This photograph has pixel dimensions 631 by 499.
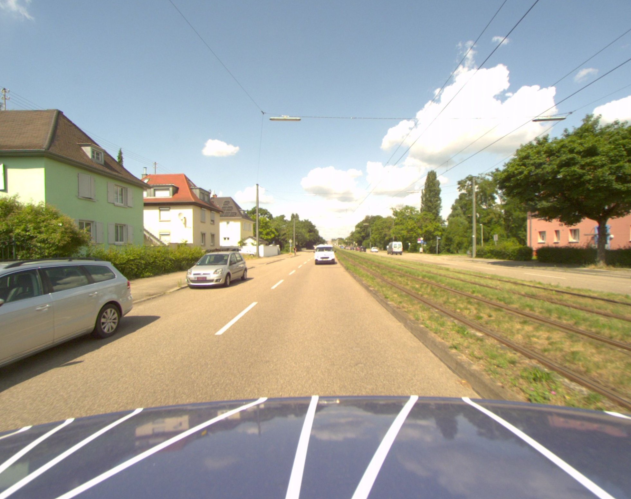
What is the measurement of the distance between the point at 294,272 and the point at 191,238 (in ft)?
67.5

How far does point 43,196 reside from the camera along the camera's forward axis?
53.4ft

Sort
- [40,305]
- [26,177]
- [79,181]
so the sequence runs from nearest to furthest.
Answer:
1. [40,305]
2. [26,177]
3. [79,181]

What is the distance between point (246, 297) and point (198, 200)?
30.0m

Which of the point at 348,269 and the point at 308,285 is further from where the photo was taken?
the point at 348,269

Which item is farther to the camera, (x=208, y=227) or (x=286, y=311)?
(x=208, y=227)

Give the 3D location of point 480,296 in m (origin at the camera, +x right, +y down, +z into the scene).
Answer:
(4.88, 1.38, 8.69)

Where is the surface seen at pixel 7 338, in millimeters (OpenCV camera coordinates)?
(-3806, 1096, 3626)

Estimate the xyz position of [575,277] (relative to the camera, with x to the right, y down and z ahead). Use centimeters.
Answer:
(1412, 152, 1589)

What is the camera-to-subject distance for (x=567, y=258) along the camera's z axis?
2392cm

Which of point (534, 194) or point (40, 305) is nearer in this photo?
point (40, 305)

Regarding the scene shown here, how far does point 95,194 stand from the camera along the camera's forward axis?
1991 cm

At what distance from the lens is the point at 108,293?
5.56 metres

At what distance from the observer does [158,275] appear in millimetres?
16865

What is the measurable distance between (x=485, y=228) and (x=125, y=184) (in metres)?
57.9

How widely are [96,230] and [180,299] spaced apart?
1450 centimetres

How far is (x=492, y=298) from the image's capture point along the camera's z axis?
26.8 feet

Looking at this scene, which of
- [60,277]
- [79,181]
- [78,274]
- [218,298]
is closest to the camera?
[60,277]

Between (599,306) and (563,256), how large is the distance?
862 inches

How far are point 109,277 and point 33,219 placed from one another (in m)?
7.92

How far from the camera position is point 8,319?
368 centimetres

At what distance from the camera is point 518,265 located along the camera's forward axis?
78.9 ft

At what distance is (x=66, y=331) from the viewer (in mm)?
4447
